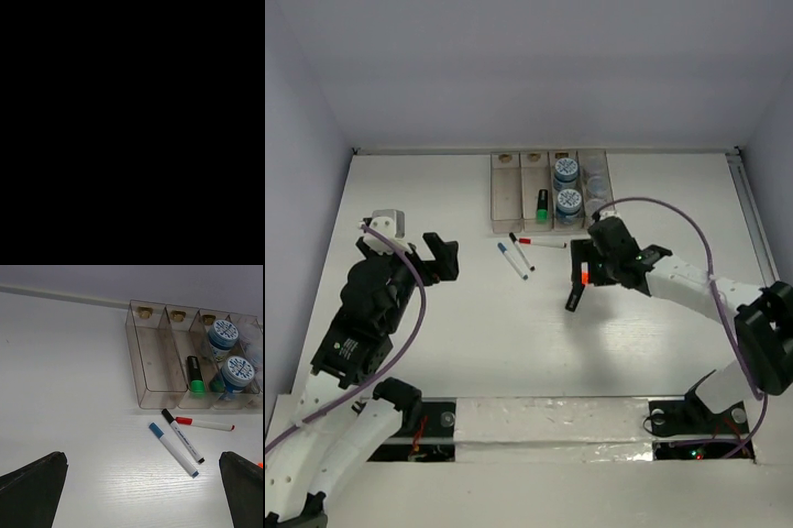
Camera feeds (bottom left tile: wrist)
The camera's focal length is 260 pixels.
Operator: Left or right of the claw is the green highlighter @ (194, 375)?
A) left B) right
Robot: B) right
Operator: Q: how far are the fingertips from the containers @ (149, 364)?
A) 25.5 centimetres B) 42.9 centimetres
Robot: B) 42.9 centimetres
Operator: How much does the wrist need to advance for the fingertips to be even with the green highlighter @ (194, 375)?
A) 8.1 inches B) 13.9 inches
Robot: B) 13.9 inches
